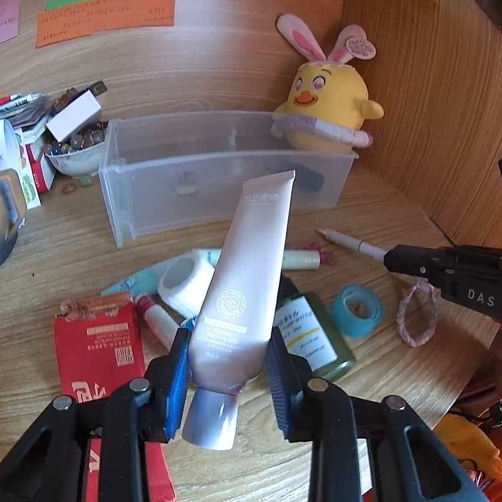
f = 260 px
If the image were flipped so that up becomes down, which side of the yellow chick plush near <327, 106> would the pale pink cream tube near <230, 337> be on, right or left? Left
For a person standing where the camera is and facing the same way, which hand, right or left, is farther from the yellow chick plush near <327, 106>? Left
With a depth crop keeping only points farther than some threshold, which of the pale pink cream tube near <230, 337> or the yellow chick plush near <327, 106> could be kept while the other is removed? The yellow chick plush
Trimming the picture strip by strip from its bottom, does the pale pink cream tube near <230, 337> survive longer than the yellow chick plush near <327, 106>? No
